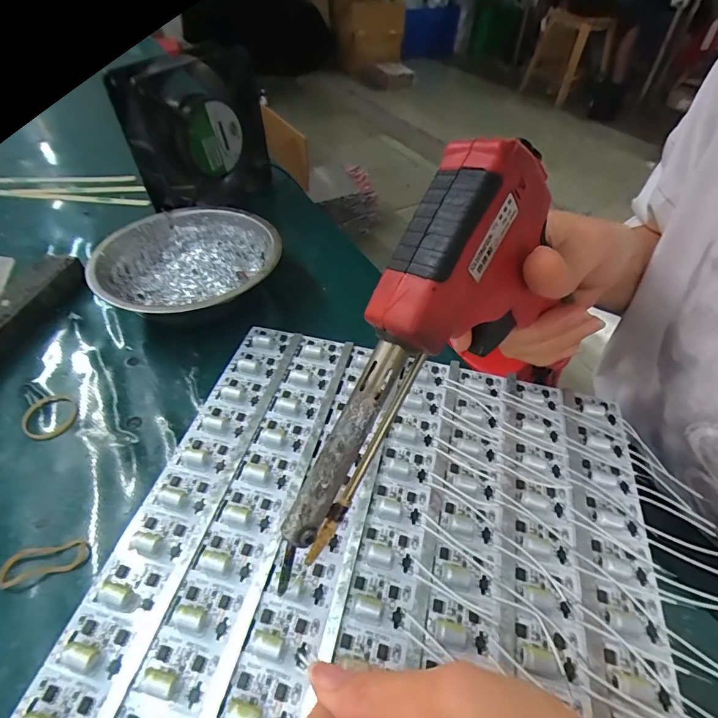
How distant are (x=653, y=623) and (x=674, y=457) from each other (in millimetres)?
106

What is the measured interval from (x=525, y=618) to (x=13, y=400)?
30.9 cm

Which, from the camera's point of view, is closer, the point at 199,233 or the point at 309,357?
the point at 309,357

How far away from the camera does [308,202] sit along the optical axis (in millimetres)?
495

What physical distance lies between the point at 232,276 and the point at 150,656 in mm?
233

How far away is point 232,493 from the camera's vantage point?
0.712ft

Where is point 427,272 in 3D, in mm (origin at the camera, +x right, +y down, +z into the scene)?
(24, -31, 149)

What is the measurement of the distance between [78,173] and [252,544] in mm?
507

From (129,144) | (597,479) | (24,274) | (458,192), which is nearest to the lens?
(458,192)

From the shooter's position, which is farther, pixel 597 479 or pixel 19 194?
pixel 19 194

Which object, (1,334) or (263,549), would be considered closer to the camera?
(263,549)

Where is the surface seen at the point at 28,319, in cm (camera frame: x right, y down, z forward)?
(-23.5, -2.8, 30.0)

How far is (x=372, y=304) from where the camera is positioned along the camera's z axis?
0.161 meters

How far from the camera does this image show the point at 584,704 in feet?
0.529

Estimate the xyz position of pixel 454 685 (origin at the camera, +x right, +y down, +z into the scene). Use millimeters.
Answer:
(28, 95, 123)

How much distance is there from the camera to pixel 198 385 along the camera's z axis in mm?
269

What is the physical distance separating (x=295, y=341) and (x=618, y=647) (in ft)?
0.757

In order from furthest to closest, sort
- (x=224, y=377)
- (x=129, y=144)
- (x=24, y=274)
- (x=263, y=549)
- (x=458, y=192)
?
1. (x=129, y=144)
2. (x=24, y=274)
3. (x=224, y=377)
4. (x=263, y=549)
5. (x=458, y=192)

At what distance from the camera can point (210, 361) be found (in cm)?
28.7

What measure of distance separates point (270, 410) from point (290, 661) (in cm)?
12.5

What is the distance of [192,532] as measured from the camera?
204 mm

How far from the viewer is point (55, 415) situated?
10.00 inches

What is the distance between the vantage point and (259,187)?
442 millimetres
